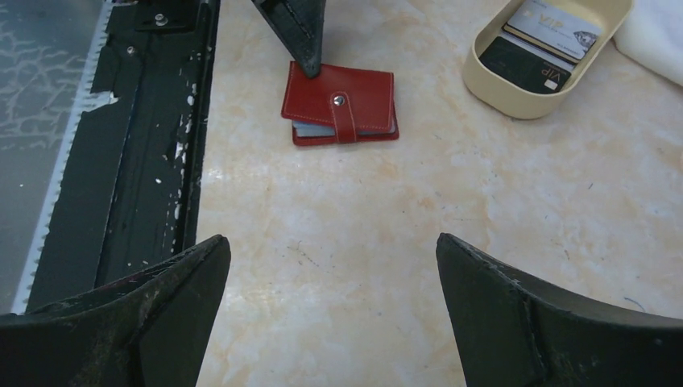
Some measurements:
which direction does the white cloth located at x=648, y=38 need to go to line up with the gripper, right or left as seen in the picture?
Left.
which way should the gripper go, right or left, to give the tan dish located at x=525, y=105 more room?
Left.
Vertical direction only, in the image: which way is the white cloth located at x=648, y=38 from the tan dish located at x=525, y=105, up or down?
Up.
